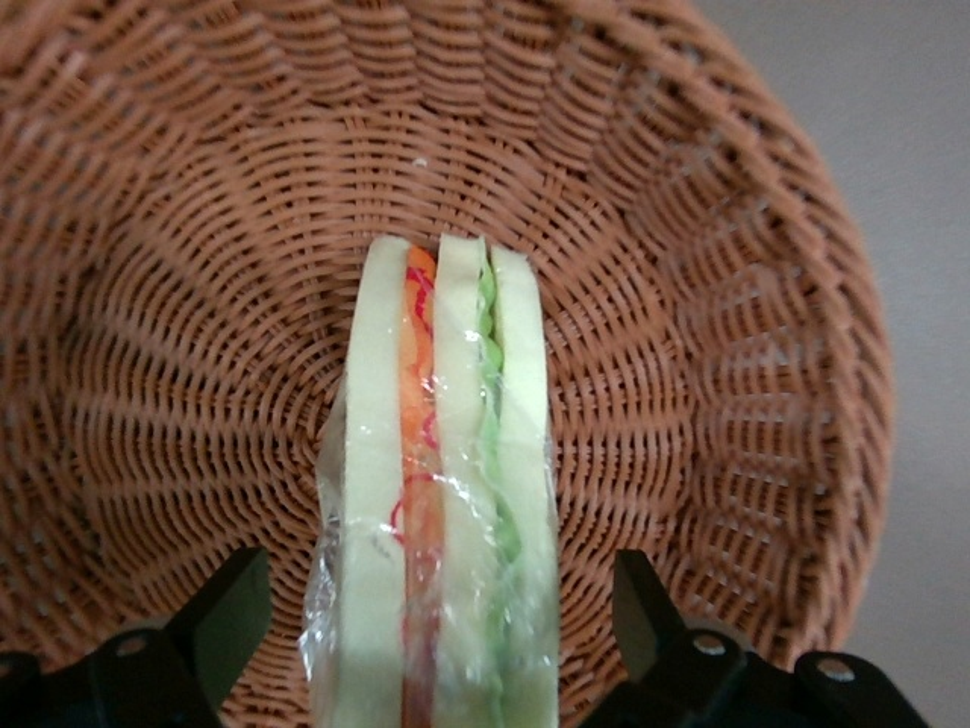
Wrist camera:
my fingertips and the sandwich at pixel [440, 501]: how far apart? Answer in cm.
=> about 4 centimeters
